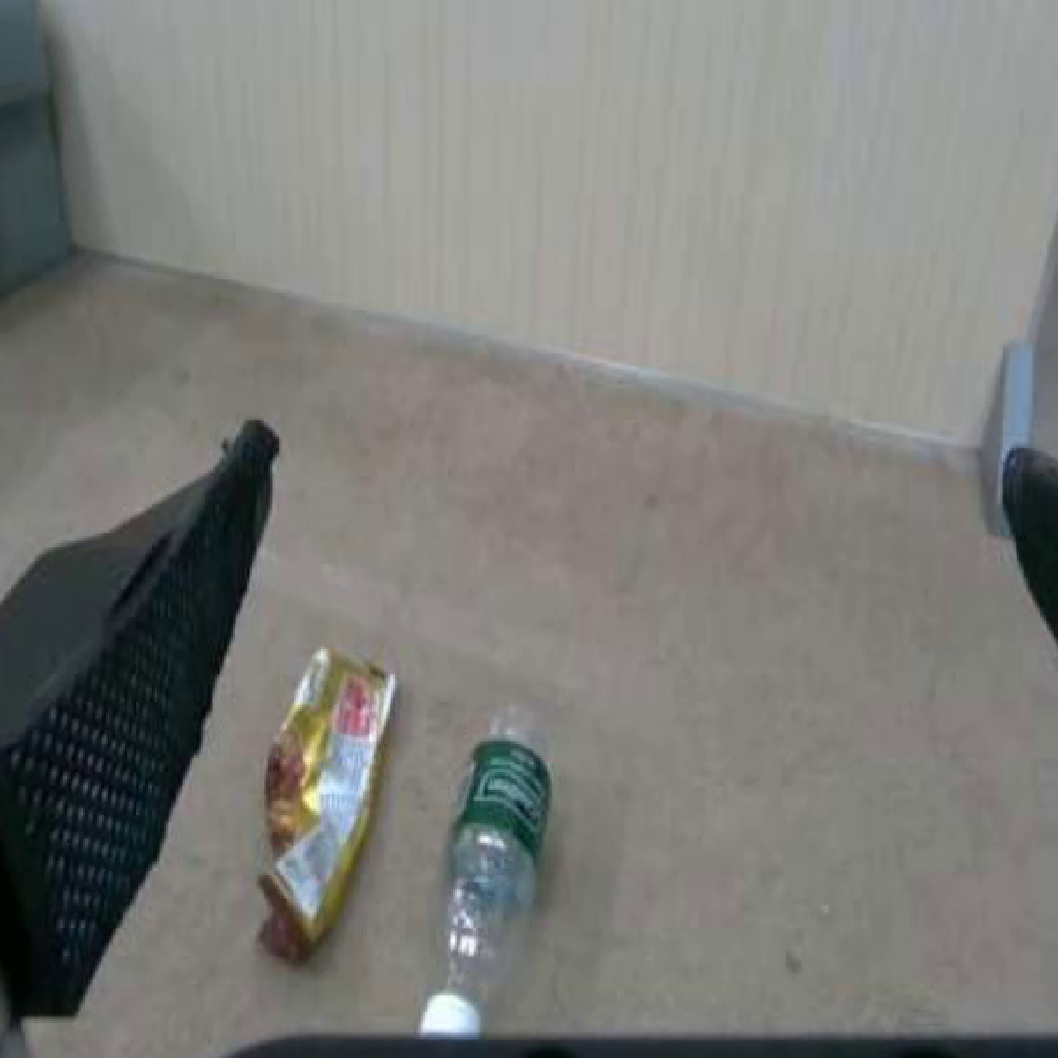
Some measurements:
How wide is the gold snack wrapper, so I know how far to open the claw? 0.071m
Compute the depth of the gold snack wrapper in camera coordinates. 0.610m
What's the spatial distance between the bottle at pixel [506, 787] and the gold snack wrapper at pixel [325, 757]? 0.151m
